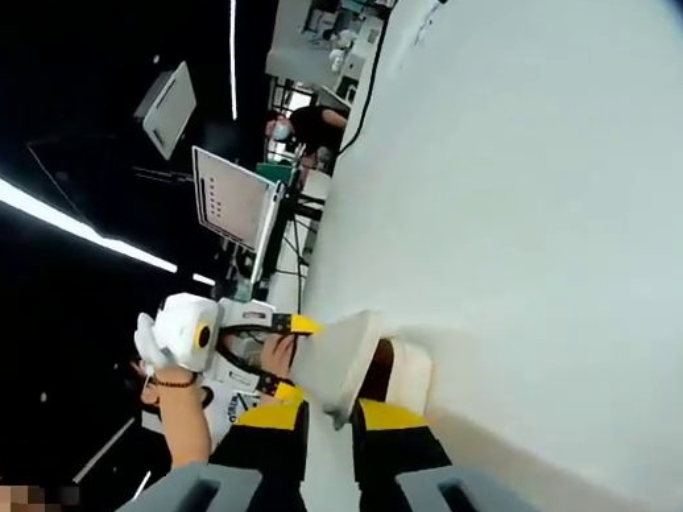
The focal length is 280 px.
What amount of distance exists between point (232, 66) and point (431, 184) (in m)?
5.13

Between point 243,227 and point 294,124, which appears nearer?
point 243,227

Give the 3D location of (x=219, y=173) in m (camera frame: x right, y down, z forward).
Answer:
(-0.302, -0.211, 0.629)

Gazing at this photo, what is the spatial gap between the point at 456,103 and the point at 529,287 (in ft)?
0.48

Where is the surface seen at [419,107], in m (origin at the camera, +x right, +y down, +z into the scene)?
(0.076, -0.144, 0.234)

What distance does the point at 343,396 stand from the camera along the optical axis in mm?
109

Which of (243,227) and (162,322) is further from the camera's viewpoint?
(243,227)

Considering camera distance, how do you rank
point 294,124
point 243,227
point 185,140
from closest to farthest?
point 243,227
point 294,124
point 185,140

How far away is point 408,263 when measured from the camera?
183mm

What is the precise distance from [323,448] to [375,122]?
1.443ft

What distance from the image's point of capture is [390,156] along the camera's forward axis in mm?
281

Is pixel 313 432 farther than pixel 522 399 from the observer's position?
Yes

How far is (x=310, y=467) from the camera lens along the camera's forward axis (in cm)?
22.8

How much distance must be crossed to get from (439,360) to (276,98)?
256.36 inches

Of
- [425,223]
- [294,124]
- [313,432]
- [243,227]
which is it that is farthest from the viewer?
[294,124]

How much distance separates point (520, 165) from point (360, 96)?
68.2 centimetres

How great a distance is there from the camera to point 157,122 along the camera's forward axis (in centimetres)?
227.2

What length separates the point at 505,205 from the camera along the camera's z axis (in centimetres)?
10.6

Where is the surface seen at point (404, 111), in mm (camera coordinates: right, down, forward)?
(71, -163, 278)

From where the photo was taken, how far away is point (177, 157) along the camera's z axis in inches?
127.64

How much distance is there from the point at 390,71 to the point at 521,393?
489mm

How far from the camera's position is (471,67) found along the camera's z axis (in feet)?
0.50

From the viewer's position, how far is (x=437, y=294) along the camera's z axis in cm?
14.0
